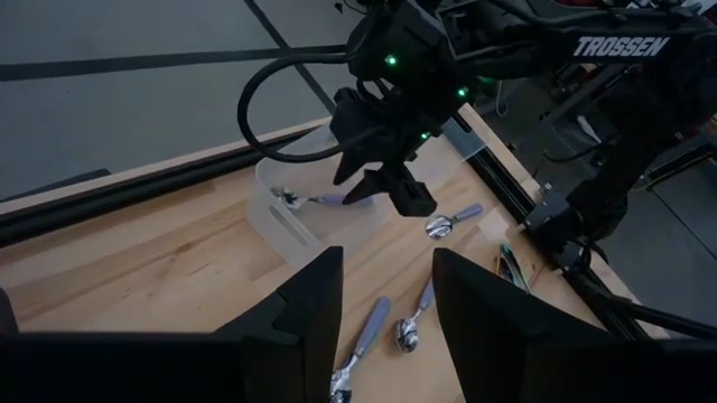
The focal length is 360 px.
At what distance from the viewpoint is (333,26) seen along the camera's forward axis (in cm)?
248.4

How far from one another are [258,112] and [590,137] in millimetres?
2553

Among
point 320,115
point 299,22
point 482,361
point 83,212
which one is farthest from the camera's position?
point 299,22

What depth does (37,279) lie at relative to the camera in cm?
29.8

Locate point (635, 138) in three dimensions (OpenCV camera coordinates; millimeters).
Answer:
(372, -90, 485)

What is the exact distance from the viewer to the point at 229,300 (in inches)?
14.47

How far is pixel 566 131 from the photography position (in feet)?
9.403

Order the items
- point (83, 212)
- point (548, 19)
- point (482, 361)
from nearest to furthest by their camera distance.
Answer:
point (482, 361) → point (548, 19) → point (83, 212)

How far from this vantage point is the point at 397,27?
11.48 inches

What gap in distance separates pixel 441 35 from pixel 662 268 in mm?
3727

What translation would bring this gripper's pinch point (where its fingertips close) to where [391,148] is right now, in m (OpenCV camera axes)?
(0.021, -0.076, 0.255)

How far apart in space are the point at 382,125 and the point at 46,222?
310 millimetres

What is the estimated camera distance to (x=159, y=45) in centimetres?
162.5

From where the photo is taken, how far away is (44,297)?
0.294m

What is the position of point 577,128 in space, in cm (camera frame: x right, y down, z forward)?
(170.1, -60.1, 282.1)

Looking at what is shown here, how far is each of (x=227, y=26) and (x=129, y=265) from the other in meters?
1.960

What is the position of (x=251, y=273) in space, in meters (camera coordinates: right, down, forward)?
(-0.119, 0.075, 0.394)

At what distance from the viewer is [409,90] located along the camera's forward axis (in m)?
0.335

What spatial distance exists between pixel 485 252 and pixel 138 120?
1.365 m

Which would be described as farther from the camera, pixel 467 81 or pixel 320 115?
pixel 320 115

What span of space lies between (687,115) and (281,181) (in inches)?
19.04

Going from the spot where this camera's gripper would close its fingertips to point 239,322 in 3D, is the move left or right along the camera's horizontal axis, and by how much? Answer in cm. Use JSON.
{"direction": "left", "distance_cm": 3.1}

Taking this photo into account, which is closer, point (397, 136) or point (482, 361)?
point (482, 361)

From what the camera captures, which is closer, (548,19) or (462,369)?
(462,369)

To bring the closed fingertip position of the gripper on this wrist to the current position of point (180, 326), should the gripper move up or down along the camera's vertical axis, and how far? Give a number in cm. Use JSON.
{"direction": "down", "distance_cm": 9.3}

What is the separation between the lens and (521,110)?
3286 mm

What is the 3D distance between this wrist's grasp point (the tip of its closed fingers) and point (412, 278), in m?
0.412
